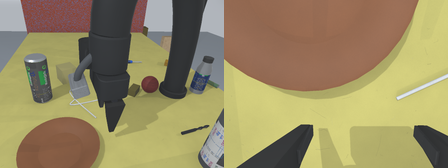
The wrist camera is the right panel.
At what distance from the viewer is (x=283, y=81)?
0.11 m

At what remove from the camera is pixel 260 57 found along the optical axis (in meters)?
0.12

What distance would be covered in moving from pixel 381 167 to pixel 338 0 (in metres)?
0.16

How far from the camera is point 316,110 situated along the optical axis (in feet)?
0.45

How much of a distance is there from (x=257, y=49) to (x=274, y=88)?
3.6 cm

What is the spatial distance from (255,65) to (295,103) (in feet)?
0.15

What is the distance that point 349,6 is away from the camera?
0.365 ft

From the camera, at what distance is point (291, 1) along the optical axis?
114 mm

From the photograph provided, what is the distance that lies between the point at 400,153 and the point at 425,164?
0.03m

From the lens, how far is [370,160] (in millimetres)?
145

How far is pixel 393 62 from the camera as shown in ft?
0.40

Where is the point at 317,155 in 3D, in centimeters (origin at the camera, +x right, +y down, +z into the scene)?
(-1.8, 7.1, 14.8)

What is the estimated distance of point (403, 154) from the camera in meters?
0.14

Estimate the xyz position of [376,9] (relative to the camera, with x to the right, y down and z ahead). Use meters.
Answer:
(0.030, -0.055, 0.105)

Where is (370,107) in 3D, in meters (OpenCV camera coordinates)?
(0.032, 0.022, 0.132)

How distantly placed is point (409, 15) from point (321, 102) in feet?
0.32

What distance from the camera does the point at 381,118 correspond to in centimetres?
13.4
